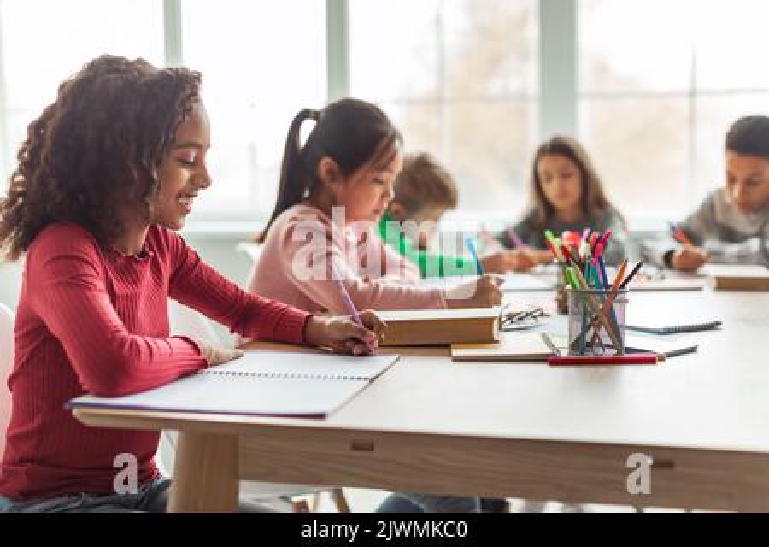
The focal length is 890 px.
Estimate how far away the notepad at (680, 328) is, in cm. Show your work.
Edge pixels: (627, 329), (722, 325)
Real size ≈ 14.7 cm
Size in the image = √((722 - 627)² + (329 - 325)²) = 95 px
Distance = focal length × real size / size in the image = 890 × 14.7 / 95 = 137.7 cm
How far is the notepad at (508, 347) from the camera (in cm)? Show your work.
Edge pixels: (450, 351), (553, 349)
Real size ≈ 13.6 cm
Size in the image = √((553 - 450)² + (351 - 349)²) = 103 px
Distance = focal length × real size / size in the image = 890 × 13.6 / 103 = 117.5 cm
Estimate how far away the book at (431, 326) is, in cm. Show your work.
Edge pixels: (385, 329), (499, 326)
Real size ≈ 16.2 cm
Size in the image = √((499 - 385)² + (329 - 326)²) = 114 px
Distance = focal length × real size / size in the image = 890 × 16.2 / 114 = 126.5 cm
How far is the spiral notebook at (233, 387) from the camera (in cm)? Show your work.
Edge pixels: (71, 406), (398, 358)
Real size ≈ 35.9 cm
Size in the image = √((398 - 71)² + (406 - 358)²) = 331 px
Distance = focal length × real size / size in the image = 890 × 35.9 / 331 = 96.5 cm
